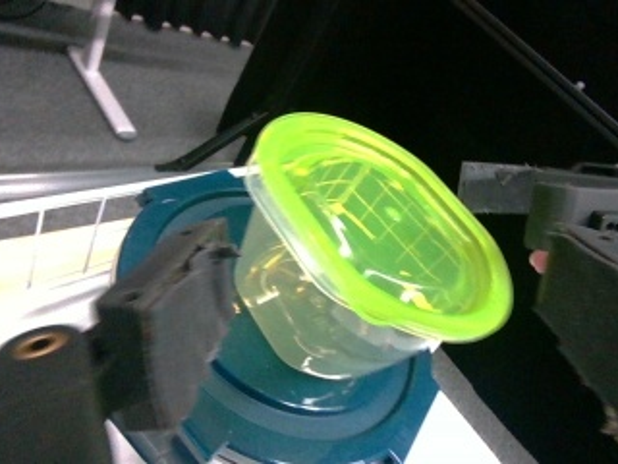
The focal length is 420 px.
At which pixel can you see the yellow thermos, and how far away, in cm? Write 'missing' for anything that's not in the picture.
missing
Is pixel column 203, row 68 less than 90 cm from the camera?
no
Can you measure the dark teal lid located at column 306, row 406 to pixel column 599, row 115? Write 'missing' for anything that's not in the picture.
about 109.4 cm
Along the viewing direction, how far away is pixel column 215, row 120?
about 186.6 cm
